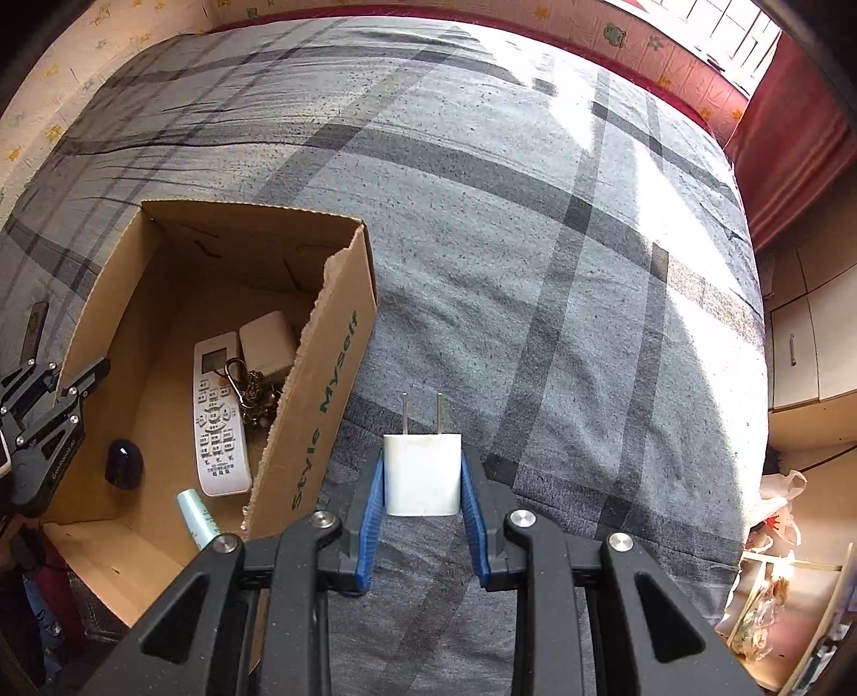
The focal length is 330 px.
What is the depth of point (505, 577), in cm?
6.4
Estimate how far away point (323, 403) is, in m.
0.19
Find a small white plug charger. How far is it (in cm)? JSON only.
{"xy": [421, 464], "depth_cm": 11.3}
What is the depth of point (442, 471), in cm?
11.2
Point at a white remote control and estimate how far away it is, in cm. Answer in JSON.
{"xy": [218, 429], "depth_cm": 21.7}
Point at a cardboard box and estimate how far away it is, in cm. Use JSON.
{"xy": [192, 271], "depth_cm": 26.4}
